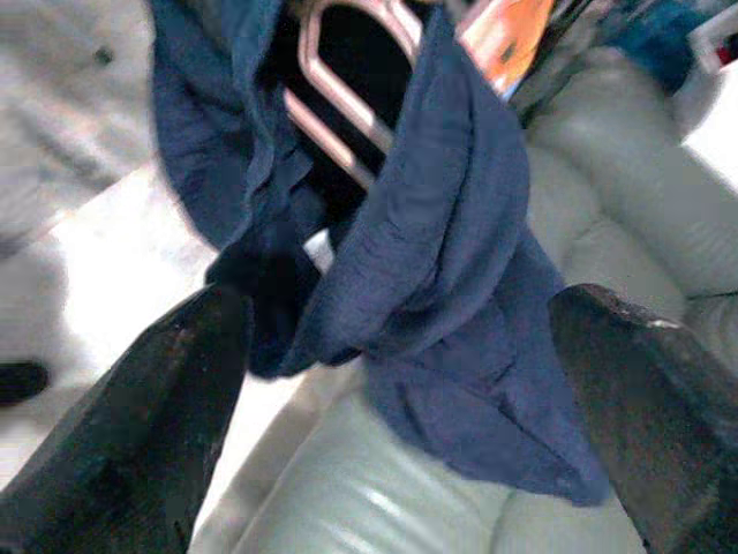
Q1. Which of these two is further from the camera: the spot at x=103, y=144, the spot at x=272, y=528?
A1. The spot at x=103, y=144.

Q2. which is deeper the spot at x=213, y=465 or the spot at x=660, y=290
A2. The spot at x=660, y=290.

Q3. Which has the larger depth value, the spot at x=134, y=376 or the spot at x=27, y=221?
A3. The spot at x=27, y=221.

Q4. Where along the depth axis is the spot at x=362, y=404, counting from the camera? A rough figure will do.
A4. 51 centimeters.

